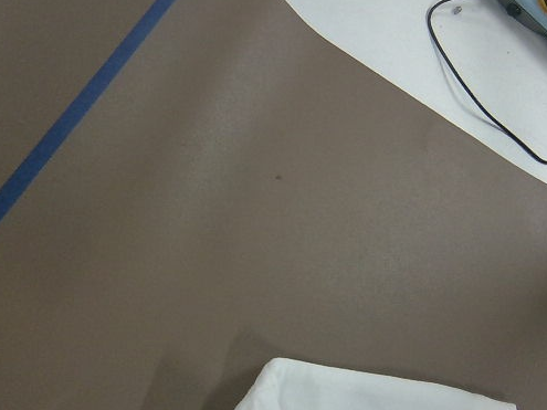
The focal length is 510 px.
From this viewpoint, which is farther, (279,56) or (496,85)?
(496,85)

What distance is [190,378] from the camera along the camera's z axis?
0.847ft

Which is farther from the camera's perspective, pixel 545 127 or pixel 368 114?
pixel 545 127

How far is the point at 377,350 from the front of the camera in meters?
0.30

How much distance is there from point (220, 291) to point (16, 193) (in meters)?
0.12

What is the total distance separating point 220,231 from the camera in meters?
0.29

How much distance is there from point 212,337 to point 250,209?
0.08m

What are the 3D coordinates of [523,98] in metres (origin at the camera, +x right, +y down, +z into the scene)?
(0.275, -0.117, 0.582)

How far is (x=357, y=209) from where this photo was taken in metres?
0.33

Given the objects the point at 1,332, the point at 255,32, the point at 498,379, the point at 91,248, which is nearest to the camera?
the point at 1,332

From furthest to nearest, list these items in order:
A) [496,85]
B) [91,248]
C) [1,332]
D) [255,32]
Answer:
[496,85] > [255,32] > [91,248] > [1,332]

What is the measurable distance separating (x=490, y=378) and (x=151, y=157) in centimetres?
24.5

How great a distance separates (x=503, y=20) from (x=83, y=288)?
0.57 metres

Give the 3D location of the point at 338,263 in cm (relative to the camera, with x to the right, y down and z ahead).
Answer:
(3.9, 3.5, 31.1)

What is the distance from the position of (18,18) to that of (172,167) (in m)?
0.12

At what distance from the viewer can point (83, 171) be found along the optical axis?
10.83 inches

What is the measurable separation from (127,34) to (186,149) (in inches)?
3.24

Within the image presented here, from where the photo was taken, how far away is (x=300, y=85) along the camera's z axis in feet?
1.14

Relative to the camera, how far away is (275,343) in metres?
0.28

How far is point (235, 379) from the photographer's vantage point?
0.27 m

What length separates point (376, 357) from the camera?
0.30 meters

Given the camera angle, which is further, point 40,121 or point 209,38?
point 209,38

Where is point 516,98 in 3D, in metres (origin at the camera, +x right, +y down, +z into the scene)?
(0.266, -0.116, 0.578)
